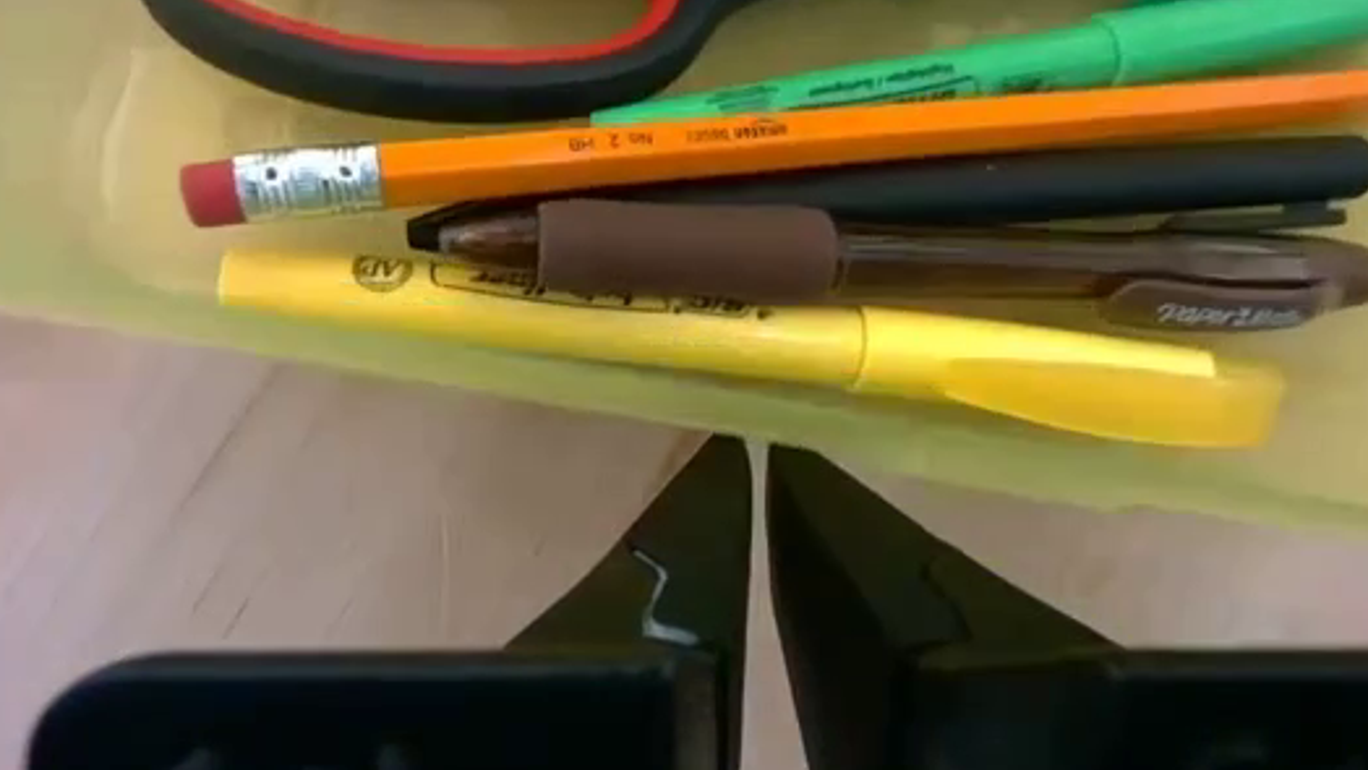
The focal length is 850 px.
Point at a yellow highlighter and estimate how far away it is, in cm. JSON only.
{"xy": [1100, 385], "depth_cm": 10.1}
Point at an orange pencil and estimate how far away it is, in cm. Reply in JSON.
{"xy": [317, 181], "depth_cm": 9.6}
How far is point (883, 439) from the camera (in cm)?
12.7
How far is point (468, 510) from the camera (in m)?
0.118
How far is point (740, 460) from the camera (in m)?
0.097
